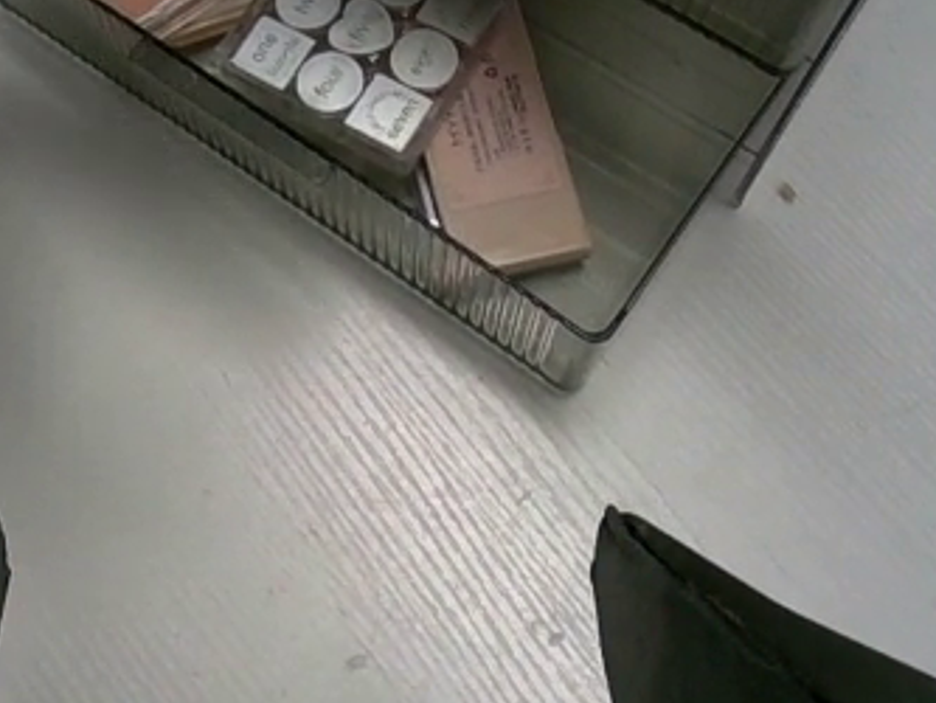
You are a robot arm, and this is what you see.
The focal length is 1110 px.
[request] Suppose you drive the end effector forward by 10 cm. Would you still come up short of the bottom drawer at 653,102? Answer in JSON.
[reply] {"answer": true}
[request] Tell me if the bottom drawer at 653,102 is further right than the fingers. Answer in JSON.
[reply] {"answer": true}
